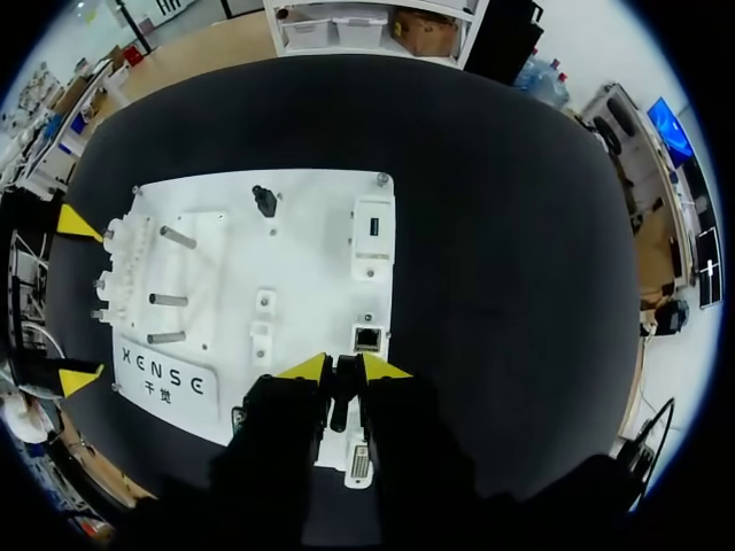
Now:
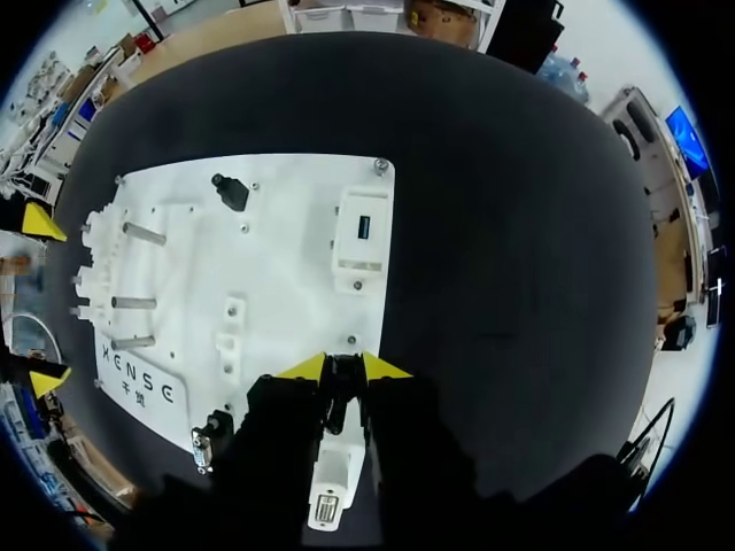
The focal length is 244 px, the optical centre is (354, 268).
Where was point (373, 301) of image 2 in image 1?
[383, 285]
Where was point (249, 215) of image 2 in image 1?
[277, 220]
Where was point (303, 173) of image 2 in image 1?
[320, 185]
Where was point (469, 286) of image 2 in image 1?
[459, 271]
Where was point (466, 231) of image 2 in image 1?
[455, 227]
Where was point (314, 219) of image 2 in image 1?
[331, 223]
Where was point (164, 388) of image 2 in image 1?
[194, 381]
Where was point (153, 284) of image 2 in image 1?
[184, 283]
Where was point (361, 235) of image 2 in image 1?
[372, 233]
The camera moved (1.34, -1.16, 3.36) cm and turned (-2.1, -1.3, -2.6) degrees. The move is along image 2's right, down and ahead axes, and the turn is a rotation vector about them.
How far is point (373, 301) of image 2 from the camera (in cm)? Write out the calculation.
Same point in image 1: (383, 285)
Lens distortion: small
Corrected for the turn = (383, 285) rotated by (2.1, 1.3, 2.6) degrees = (388, 277)
Parallax in y = 277 - 301 = -24 px
Pixels from centre = 277 - 268 = 9 px
Depth = (focal length * move down - pixels from centre * move ahead) / parallax = (244 * (-1.16) - 9 * 3.36) / (-24) = (-283.04 - 30.24) / (-24) = -313.28 / (-24) = 13.1 cm
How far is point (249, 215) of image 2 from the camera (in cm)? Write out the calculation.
Same point in image 1: (277, 220)
Lens distortion: too large to triangulate
Depth ≈ 14.6 cm
